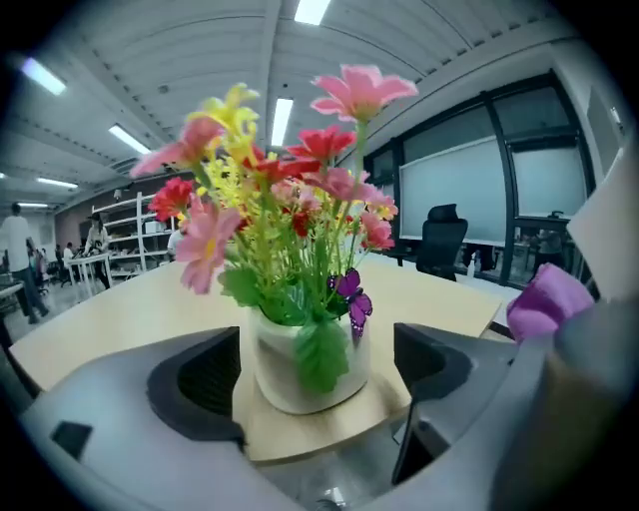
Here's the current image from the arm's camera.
(1) Point (393, 364) and point (378, 187): which one is nearer to the camera? Use a full sentence.
Solution: In this photo, of point (393, 364) and point (378, 187), the one closer to the camera is point (393, 364).
(2) Looking at this photo, what's the depth of point (258, 386), in cm? Tell me briefly.
Solution: The z-distance from the camera to point (258, 386) is 12.3 centimetres.
(3) So how far away from us is point (251, 355) in this picture, in cm? Use a full sentence.
Solution: The distance between the camera and point (251, 355) comes out to 17.0 centimetres.
(4) What is the true 3D distance from point (422, 342) to point (418, 339), in cm? Use a full sentence.
Solution: The segment joining point (422, 342) and point (418, 339) has a length of 0.4 centimetres.
(5) Check whether the distance from the camera to point (418, 339) exceeds 5 centimetres.
Solution: yes
(6) Give me the depth of point (409, 376). (Unit: cm) Tell me briefly.
Solution: The range from the camera to point (409, 376) is 9.5 centimetres.
(7) Report the point-to-point distance between point (393, 364) and point (378, 187). (Unit: cm) Tell me briefly.
Solution: The estimated distance from point (378, 187) to point (393, 364) is 351.4 centimetres.
(8) From this vantage point, how far off is point (422, 342), in cm? Tell me briefly.
Solution: The distance from the camera to point (422, 342) is 8.9 centimetres.
